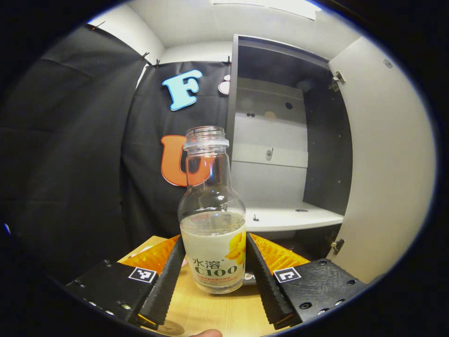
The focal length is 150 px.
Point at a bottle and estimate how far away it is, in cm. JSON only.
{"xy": [211, 212], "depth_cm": 10.9}
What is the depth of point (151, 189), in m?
0.706
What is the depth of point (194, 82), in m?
0.745
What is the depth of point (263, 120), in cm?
55.3
